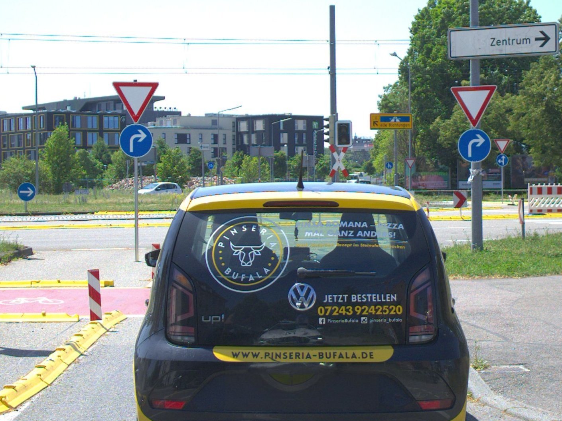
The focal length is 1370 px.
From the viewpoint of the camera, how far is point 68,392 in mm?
9621

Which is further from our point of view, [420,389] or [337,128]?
[337,128]

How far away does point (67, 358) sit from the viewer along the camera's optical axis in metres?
10.9

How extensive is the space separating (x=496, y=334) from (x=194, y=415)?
6.64 metres

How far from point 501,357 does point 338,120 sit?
4114 cm

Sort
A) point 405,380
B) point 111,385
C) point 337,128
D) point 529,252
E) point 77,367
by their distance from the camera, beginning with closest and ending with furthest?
point 405,380 < point 111,385 < point 77,367 < point 529,252 < point 337,128

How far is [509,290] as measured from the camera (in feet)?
59.2

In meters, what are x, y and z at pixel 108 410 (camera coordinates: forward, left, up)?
(8.95, 1.13, -1.30)

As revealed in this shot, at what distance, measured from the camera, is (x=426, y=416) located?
6.11m

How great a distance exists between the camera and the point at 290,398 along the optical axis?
5.98 meters

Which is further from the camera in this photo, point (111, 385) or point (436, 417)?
point (111, 385)

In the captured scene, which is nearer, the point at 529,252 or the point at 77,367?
the point at 77,367

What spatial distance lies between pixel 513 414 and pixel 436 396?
2.93 metres

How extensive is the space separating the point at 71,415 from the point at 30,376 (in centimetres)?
171

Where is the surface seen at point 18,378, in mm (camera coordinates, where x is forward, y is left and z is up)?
(10399, 1993, -1273)

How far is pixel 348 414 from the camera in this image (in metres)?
6.02

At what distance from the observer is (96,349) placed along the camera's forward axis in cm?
1198

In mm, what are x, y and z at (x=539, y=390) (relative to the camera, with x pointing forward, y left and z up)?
(9497, -1792, -1246)

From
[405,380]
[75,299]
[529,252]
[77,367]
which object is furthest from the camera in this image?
[529,252]

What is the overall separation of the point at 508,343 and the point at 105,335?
3961 mm

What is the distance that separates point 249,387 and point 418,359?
774 mm

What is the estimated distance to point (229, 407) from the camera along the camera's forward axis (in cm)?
607

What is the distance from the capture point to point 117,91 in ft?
80.4
